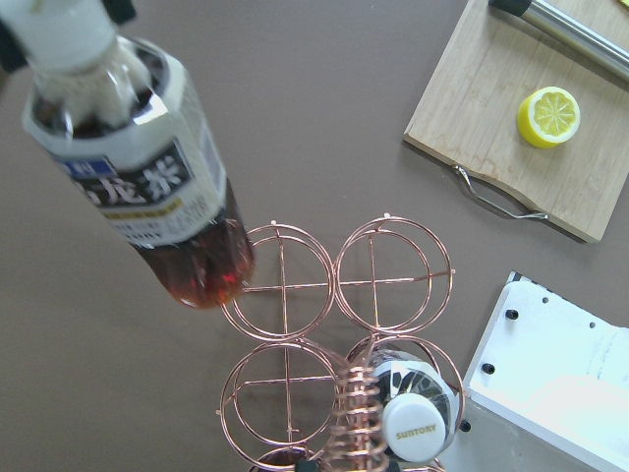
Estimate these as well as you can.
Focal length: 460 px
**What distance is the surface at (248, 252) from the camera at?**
roughly 0.289 m

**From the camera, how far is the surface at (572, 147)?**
roughly 0.484 m

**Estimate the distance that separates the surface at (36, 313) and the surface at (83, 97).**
roughly 0.319 m

